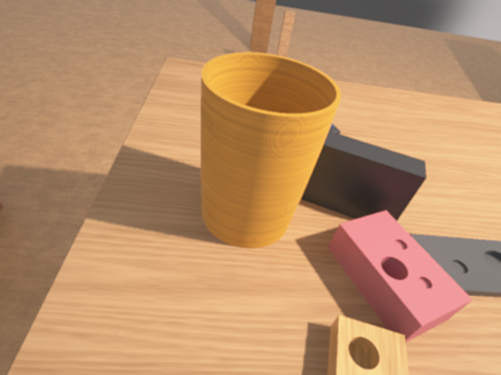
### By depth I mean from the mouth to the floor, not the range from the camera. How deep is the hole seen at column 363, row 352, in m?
0.020

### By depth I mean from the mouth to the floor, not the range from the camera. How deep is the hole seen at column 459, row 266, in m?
0.004

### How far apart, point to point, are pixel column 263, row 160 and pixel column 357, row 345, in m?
0.192

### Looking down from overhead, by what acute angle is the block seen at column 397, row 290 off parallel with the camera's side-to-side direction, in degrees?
65

